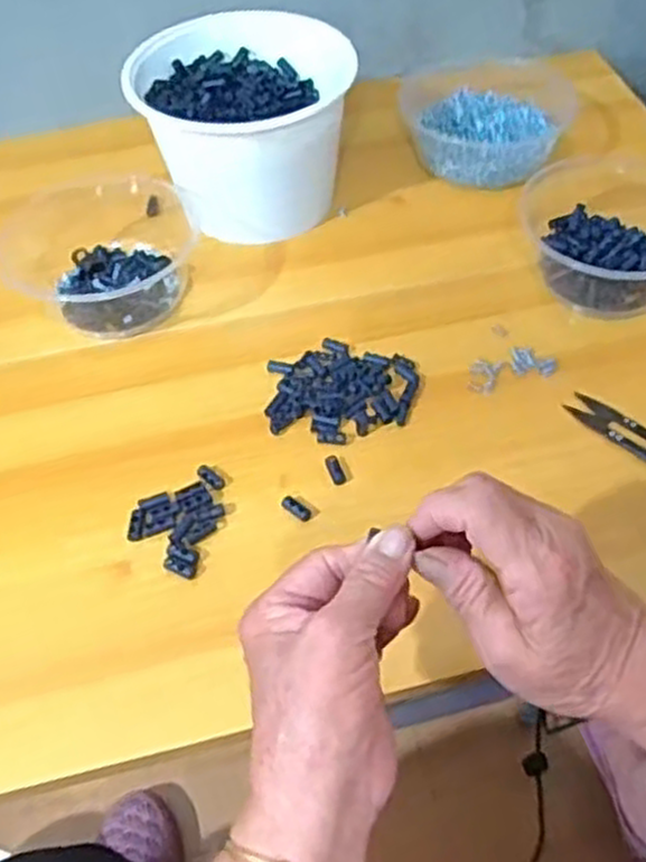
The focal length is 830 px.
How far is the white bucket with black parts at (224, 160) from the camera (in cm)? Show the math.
Edge pixels: (120, 74), (357, 74)
Real size: about 18.2 cm
Size in pixels = 357 - 120 = 237 px
Distance = focal length * real size / size in pixels = 830 * 18.2 / 237 = 63.7 cm
